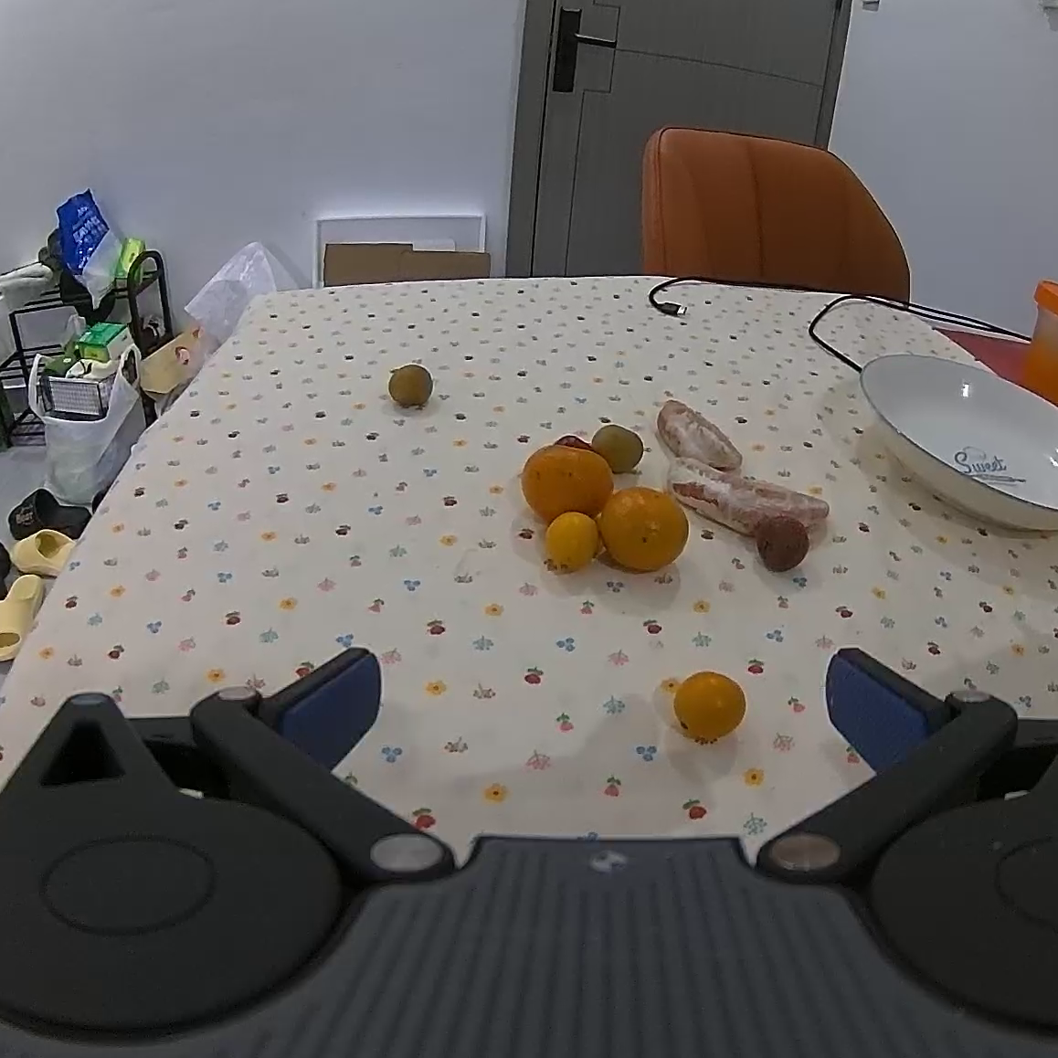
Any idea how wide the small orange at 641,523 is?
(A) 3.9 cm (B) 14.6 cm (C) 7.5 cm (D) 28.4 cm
A
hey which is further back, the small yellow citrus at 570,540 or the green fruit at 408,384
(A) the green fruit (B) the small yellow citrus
A
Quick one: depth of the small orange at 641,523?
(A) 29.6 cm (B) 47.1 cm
A
